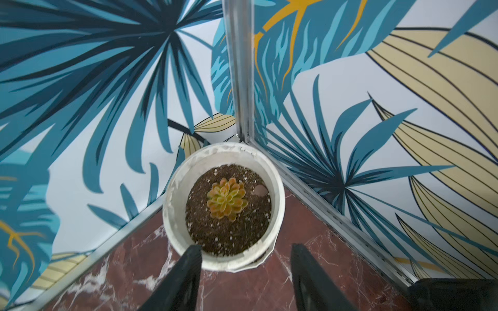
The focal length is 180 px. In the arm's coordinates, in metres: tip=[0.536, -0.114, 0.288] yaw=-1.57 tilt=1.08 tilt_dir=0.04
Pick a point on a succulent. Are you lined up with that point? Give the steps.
Succulent: pixel (227, 203)
Going straight down, the gripper lands at: (254, 275)
Error right in the picture ≈ -0.039 m
Error up in the picture ≈ 0.083 m
Picture right, in the arm's axes = (cos(yaw), sin(yaw)) = (cos(-1.57), sin(-1.57)) = (0.001, -1.000)
Picture up, in the arm's axes = (-sin(yaw), cos(yaw)) = (1.000, 0.001)
Move = error right × picture right + error up × picture up = -0.039 × (0.001, -1.000) + 0.083 × (1.000, 0.001) = (0.083, 0.039) m
Goal = tip + move = (0.536, -0.114) + (0.083, 0.039) = (0.619, -0.075) m
Length of the move = √(0.083² + 0.039²) = 0.092 m
Lined up (within 0.02 m)? 0.092 ≥ 0.02, so no
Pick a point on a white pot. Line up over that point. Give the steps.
White pot: pixel (222, 153)
Going straight down, the gripper lands at: (254, 275)
Error right in the picture ≈ -0.050 m
Error up in the picture ≈ 0.157 m
Picture right, in the arm's axes = (cos(yaw), sin(yaw)) = (cos(-1.57), sin(-1.57)) = (0.001, -1.000)
Picture up, in the arm's axes = (-sin(yaw), cos(yaw)) = (1.000, 0.001)
Move = error right × picture right + error up × picture up = -0.050 × (0.001, -1.000) + 0.157 × (1.000, 0.001) = (0.157, 0.050) m
Goal = tip + move = (0.536, -0.114) + (0.157, 0.050) = (0.693, -0.064) m
Length of the move = √(0.157² + 0.050²) = 0.165 m
Already lined up (within 0.02 m)? 0.165 ≥ 0.02, so no
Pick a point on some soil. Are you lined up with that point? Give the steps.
Soil: pixel (225, 238)
Going straight down, the gripper lands at: (254, 275)
Error right in the picture ≈ -0.040 m
Error up in the picture ≈ 0.040 m
Picture right, in the arm's axes = (cos(yaw), sin(yaw)) = (cos(-1.57), sin(-1.57)) = (0.001, -1.000)
Picture up, in the arm's axes = (-sin(yaw), cos(yaw)) = (1.000, 0.001)
Move = error right × picture right + error up × picture up = -0.040 × (0.001, -1.000) + 0.040 × (1.000, 0.001) = (0.040, 0.040) m
Goal = tip + move = (0.536, -0.114) + (0.040, 0.040) = (0.576, -0.074) m
Length of the move = √(0.040² + 0.040²) = 0.057 m
Lined up (within 0.02 m)? 0.057 ≥ 0.02, so no
